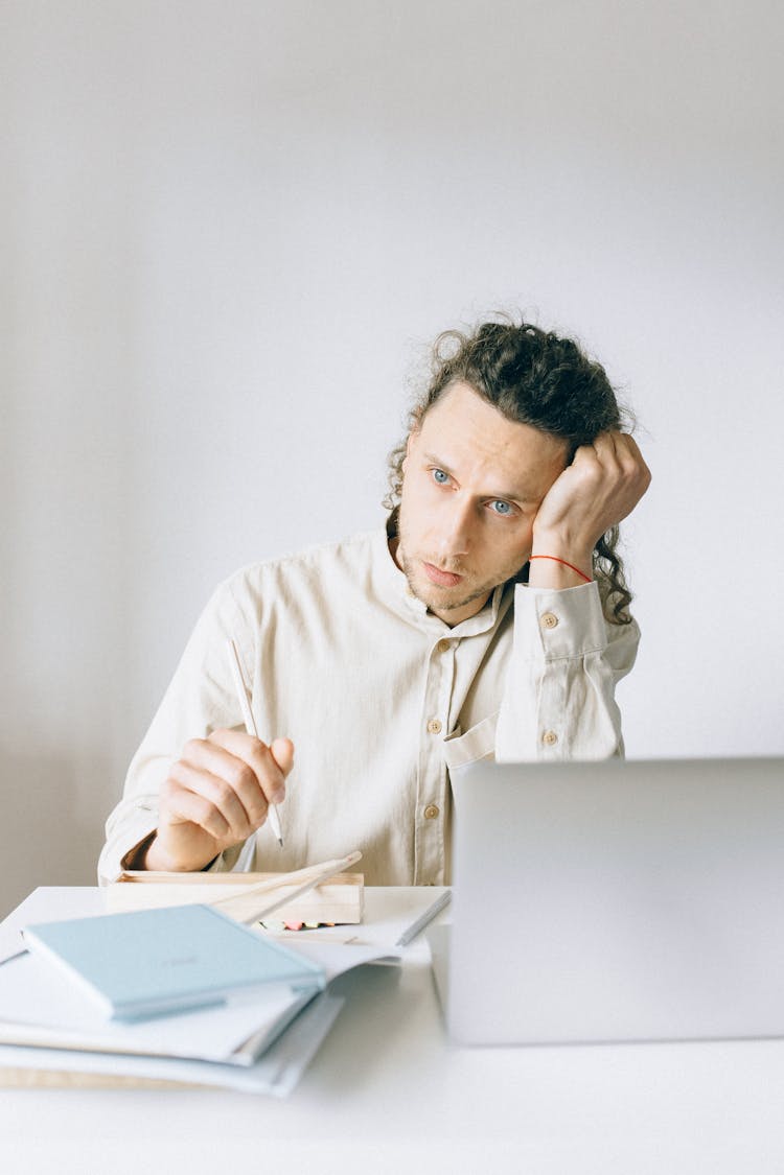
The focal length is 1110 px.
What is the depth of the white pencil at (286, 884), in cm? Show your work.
Edges: (215, 911), (361, 853)
Real size parallel to the image plane ≈ 12.7 cm
Apparent size = √((361 − 215)² + (911 − 853)²) = 157 px
Distance = focal length × real size ÷ apparent size = 1110 × 12.7 ÷ 157 = 89.8 cm
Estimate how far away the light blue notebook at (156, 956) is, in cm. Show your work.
Edges: (25, 933), (324, 982)
Real size parallel to the image plane ≈ 17.3 cm
Apparent size = √((324 − 25)² + (982 − 933)²) = 303 px
Distance = focal length × real size ÷ apparent size = 1110 × 17.3 ÷ 303 = 63.4 cm
